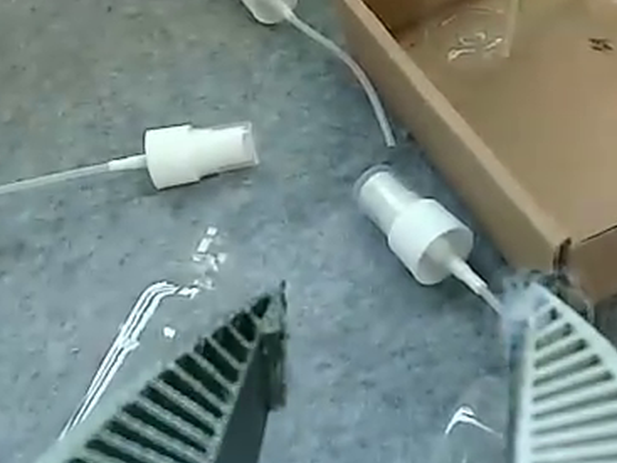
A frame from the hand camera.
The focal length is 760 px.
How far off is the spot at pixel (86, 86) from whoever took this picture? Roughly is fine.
Maybe 34 cm.

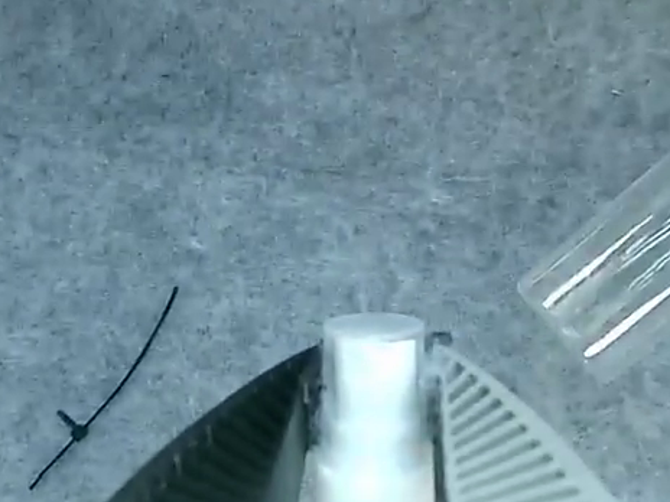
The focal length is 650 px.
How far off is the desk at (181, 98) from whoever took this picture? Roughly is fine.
Maybe 23 cm.

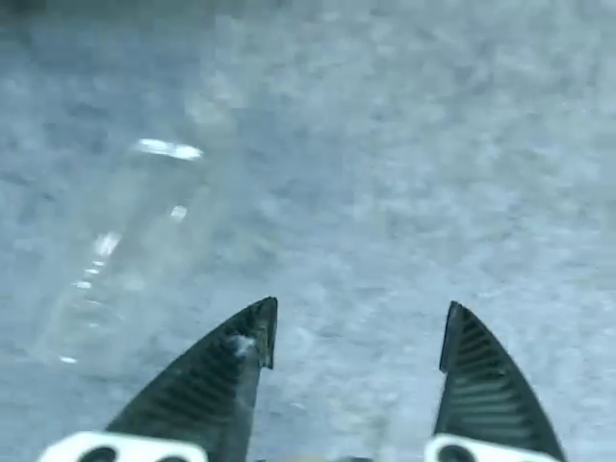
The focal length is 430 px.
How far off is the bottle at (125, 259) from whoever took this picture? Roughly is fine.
Maybe 17 cm.

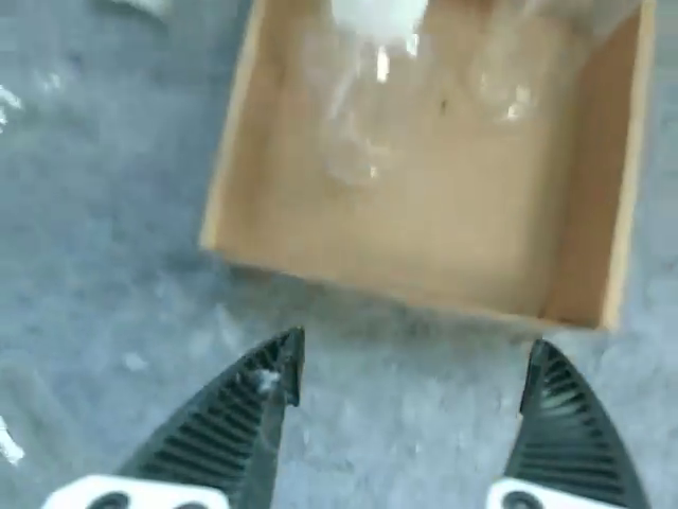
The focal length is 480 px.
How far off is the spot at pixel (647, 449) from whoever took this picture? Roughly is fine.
Maybe 20 cm.

